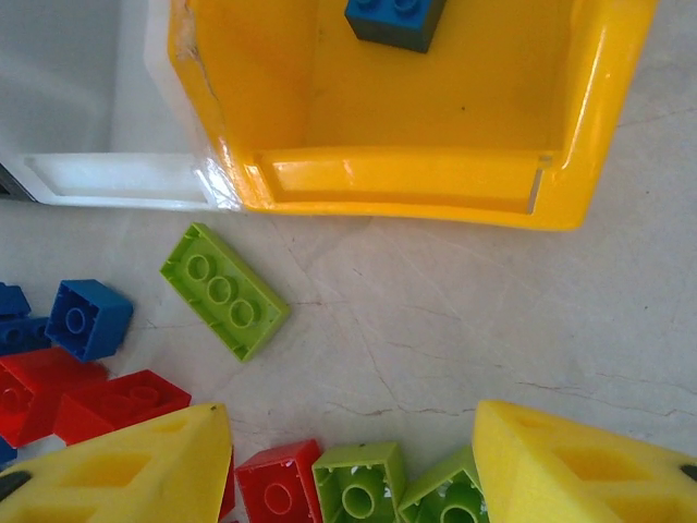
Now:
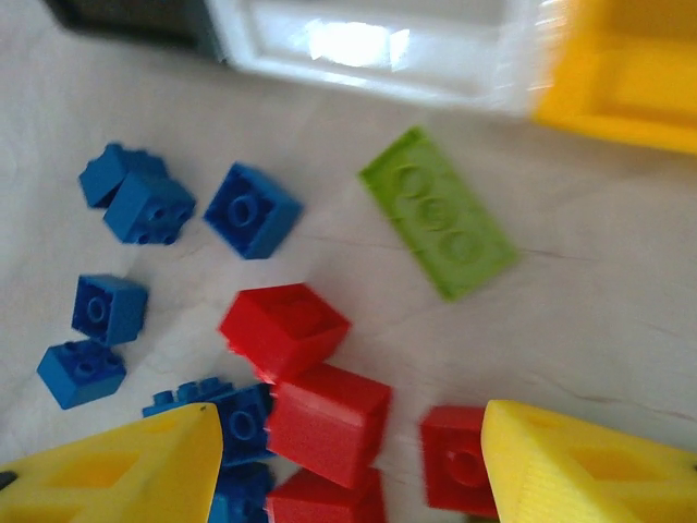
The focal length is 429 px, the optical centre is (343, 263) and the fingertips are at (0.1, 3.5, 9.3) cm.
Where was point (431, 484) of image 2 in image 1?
[251, 518]
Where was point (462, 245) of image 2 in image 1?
[247, 311]
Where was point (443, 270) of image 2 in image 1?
[239, 335]
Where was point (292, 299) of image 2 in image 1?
[132, 386]
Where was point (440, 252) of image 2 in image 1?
[233, 320]
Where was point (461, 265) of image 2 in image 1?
[251, 327]
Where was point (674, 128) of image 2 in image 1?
[329, 202]
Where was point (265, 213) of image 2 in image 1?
[93, 317]
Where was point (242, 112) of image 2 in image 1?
[75, 234]
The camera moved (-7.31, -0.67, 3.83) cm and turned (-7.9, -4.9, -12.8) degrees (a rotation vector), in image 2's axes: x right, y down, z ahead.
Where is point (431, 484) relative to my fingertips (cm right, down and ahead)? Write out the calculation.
Same point in image 1: (251, 518)
Lens distortion: small
Without the rotation = (251, 518) rotated by (7.9, 4.9, 12.8) degrees = (250, 420)
Parallax in x = 250 − 431 = -181 px
Pixels from centre = 250 − 343 = -93 px
Depth = (focal length × move right − pixels from centre × move ahead) / parallax = (429 × (-7.31) − (-93) × 3.83) / (-181) = (-3135.99 − (-356.19)) / (-181) = -2779.8 / (-181) = 15.4 cm
Right of the camera = (x − centre x) × depth / focal length = (431 − 343) × 15.4 / 429 = 3.2 cm
Down from the camera = (y − centre y) × depth / focal length = (484 − 263) × 15.4 / 429 = 7.9 cm
From the fingertips = (right, down, depth) − fingertips = (3.2, 7.9, 15.4) − (0.1, 3.5, 9.3) = (3.1, 4.4, 6.1) cm
Is that point where the fingertips would close? no
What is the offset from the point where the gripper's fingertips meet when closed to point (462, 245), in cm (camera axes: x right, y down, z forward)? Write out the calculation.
Same point in image 1: (247, 311)
Lens distortion: small
Without the rotation = (247, 311) rotated by (7.9, 4.9, 12.8) degrees = (283, 234)
Parallax in x = 283 − 462 = -179 px
Pixels from centre = 283 − 343 = -60 px
Depth = (focal length × move right − pixels from centre × move ahead) / parallax = (429 × (-7.31) − (-60) × 3.83) / (-179) = (-3135.99 − (-229.8)) / (-179) = -2906.19 / (-179) = 16.2 cm
Right of the camera = (x − centre x) × depth / focal length = (462 − 343) × 16.2 / 429 = 4.5 cm
Down from the camera = (y − centre y) × depth / focal length = (245 − 263) × 16.2 / 429 = -0.7 cm
From the fingertips = (right, down, depth) − fingertips = (4.5, -0.7, 16.2) − (0.1, 3.5, 9.3) = (4.4, -4.2, 6.9) cm
Is that point where the fingertips would close? no
